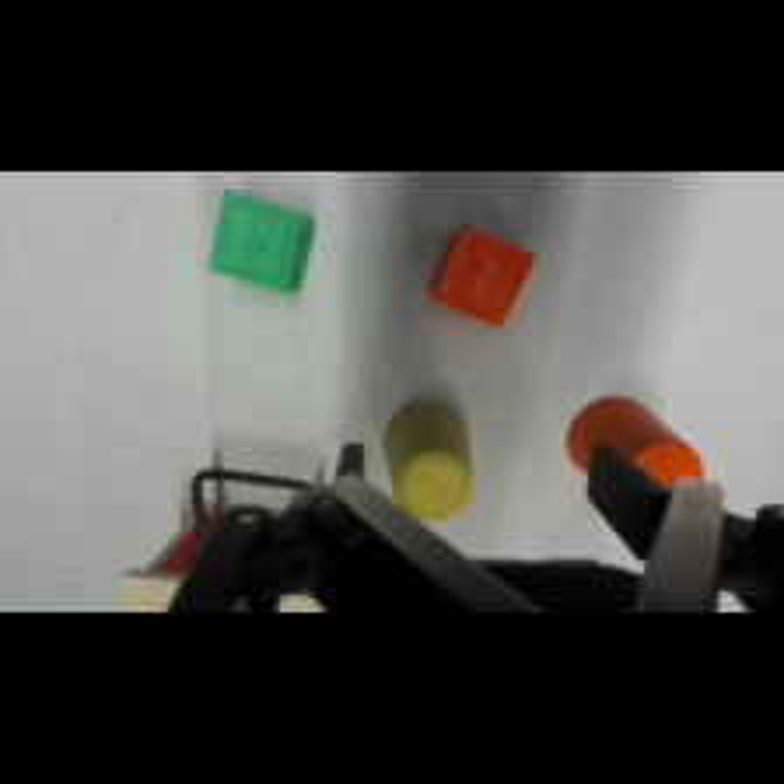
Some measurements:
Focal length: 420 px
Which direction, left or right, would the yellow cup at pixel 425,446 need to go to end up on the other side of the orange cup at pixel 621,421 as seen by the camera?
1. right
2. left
1.
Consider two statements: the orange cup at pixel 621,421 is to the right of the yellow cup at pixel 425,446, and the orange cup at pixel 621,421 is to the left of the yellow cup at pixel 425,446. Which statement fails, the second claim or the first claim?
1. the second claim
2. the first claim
1.
